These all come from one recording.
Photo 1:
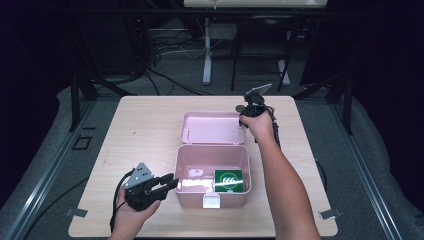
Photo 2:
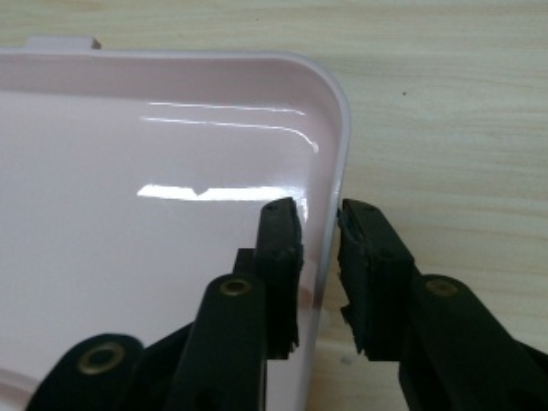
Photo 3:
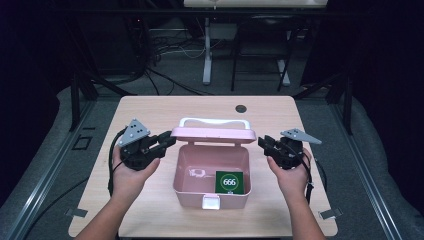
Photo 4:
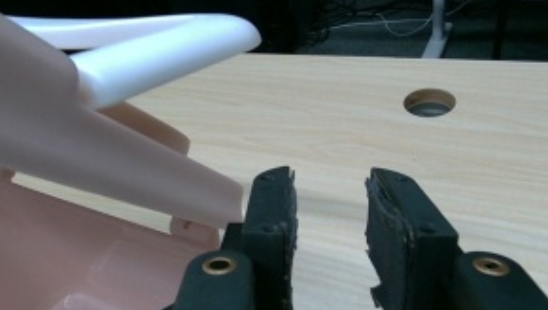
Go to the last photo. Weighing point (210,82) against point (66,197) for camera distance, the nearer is point (66,197).
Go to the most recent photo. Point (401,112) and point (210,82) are 10 in apart.
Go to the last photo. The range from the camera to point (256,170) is 15 in.
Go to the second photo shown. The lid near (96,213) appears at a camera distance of 7 in.
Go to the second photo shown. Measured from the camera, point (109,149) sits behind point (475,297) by 5 in.
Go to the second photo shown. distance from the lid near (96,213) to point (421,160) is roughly 7 in
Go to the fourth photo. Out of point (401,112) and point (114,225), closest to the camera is point (114,225).
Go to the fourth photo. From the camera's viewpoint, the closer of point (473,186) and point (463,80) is point (473,186).
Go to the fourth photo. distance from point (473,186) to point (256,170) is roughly 7 in
